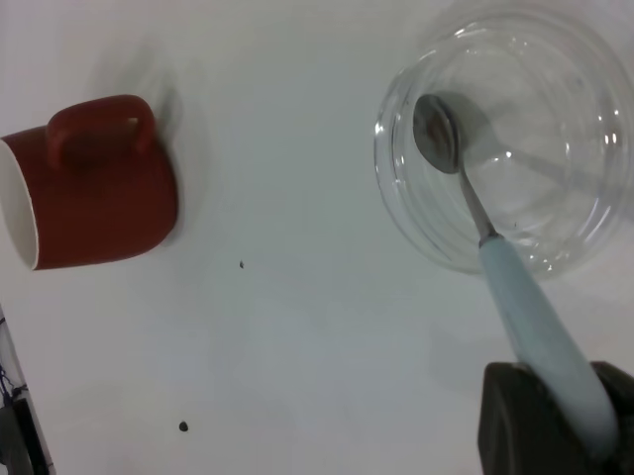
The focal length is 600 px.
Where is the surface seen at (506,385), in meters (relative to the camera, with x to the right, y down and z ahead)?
(0.036, 0.026, 0.113)

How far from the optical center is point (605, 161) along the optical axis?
0.582ft

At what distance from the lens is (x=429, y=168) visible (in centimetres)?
22.7

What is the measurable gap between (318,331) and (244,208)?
7.9 centimetres

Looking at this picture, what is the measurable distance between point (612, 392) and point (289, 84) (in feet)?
0.673

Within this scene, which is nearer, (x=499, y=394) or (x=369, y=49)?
(x=499, y=394)

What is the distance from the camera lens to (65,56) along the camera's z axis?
47.1 centimetres

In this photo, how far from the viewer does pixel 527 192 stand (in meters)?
0.199

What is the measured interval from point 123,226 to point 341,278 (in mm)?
151

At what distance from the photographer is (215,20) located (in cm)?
30.9

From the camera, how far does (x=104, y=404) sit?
1.974 ft

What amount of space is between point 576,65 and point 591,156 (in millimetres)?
27

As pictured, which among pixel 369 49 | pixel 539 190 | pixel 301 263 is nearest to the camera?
pixel 539 190

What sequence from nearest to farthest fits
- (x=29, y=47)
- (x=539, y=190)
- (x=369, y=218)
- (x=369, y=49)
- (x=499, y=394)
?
(x=499, y=394) → (x=539, y=190) → (x=369, y=49) → (x=369, y=218) → (x=29, y=47)

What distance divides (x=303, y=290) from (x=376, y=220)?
0.069 m

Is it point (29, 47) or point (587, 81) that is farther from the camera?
point (29, 47)

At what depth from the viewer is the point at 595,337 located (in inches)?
7.58

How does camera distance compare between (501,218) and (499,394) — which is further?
(501,218)

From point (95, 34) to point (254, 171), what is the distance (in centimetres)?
19.3

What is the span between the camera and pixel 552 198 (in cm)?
19.3

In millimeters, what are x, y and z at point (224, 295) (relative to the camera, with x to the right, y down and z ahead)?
(-54, 32, 370)

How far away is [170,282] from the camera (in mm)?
422

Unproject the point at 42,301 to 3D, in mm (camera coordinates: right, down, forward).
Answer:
(-306, 66, 689)
